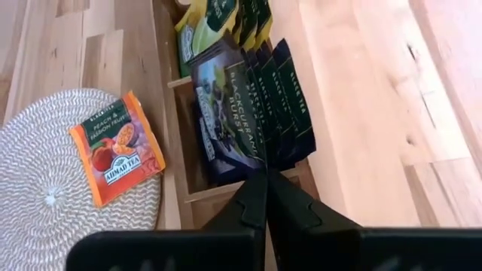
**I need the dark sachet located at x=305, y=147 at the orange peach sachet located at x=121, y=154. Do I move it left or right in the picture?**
left

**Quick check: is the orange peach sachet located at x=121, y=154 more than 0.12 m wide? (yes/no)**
no

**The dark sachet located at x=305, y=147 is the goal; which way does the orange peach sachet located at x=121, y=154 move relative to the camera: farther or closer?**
closer

